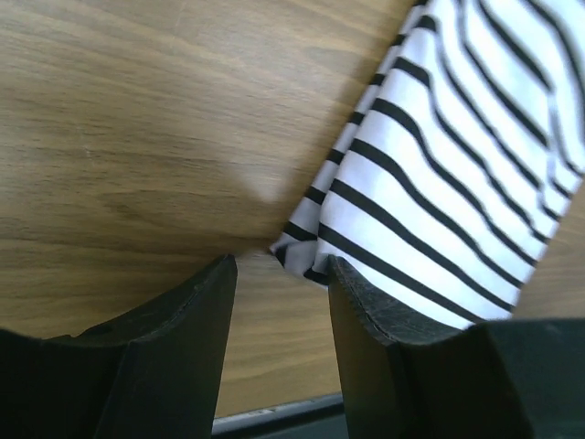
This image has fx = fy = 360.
Query: Would you say point x=401, y=334 sits under 0.1 metres away from the camera? Return a boolean.
Result: true
Query: Between point x=568, y=326 and point x=403, y=191, which is nearer the lens?
Result: point x=568, y=326
Query: Is point x=47, y=233 or point x=493, y=55 the nearer one?
Result: point x=47, y=233
Query: How far is point x=400, y=164 from me, looking through this camera, in m?
Result: 0.161 metres
Query: I want to know how far point x=403, y=191 is from point x=401, y=334. I need it in m.
Result: 0.112 metres
